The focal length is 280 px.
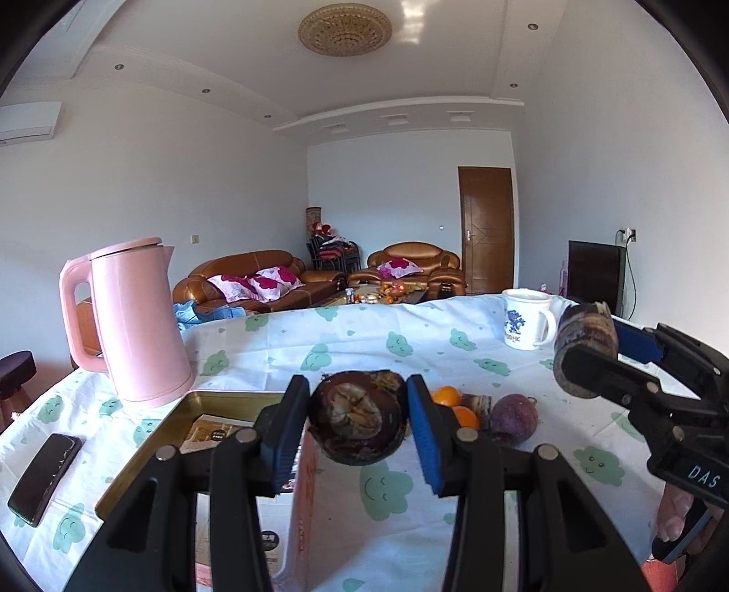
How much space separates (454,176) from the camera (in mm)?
3856

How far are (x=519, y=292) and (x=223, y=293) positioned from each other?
2.414 m

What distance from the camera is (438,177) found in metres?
3.931

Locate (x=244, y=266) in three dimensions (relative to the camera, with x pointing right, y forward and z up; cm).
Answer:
(-125.6, 291.5, 50.0)

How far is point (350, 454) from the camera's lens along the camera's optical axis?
0.097 m

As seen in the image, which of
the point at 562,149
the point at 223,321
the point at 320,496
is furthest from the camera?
the point at 562,149

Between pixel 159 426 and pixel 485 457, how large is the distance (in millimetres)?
269

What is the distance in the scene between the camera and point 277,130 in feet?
11.516

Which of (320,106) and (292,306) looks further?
(320,106)

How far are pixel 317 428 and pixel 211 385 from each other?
1.090 feet

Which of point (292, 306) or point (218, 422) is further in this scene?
point (292, 306)

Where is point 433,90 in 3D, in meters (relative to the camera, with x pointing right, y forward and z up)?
(0.984, 2.622, 2.819)

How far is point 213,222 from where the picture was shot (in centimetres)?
276.3

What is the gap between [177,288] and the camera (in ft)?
7.532

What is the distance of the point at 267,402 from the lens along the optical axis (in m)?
0.273

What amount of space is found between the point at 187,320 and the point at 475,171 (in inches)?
171.57

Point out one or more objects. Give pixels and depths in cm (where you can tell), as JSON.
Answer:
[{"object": "tall pink kettle", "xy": [132, 323], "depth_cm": 28.0}, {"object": "white mug", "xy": [528, 320], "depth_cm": 41.2}, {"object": "counter", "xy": [346, 346], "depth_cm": 47.1}, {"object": "open gold-lined tin", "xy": [187, 421], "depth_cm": 25.5}, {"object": "dark round fruit shell", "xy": [357, 423], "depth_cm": 9.7}, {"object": "black phone", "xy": [43, 478]}]

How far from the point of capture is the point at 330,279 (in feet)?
11.809
